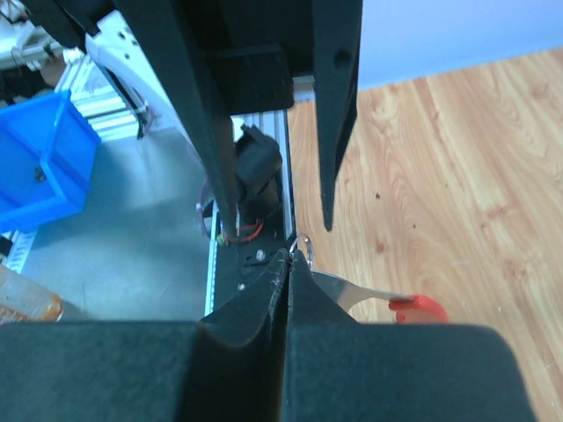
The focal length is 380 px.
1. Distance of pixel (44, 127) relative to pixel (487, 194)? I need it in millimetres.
It's about 814 millimetres.
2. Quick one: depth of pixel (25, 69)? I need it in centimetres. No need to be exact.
Depth: 115 centimetres.
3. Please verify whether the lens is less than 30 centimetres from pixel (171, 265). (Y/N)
N.
